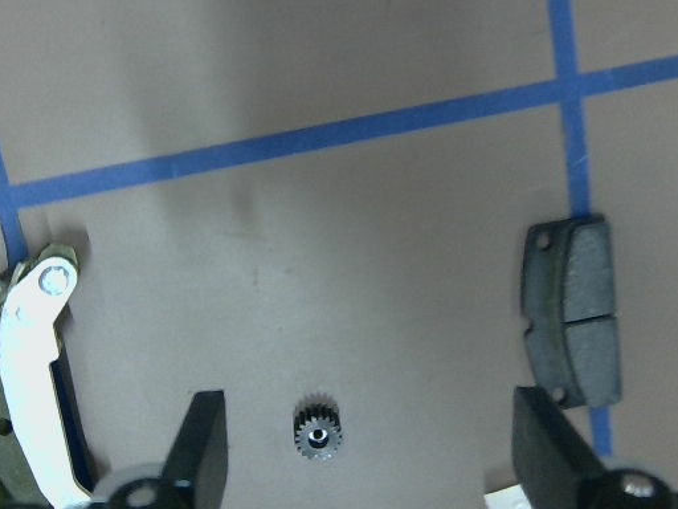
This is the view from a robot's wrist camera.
left/right shift for the gear at 318,430:
left 14 mm
the gear at 318,430 vertical alignment error from the tool axis, hand camera:
down 61 mm
the gear at 318,430 depth along approach from the jaw tips:
107 mm
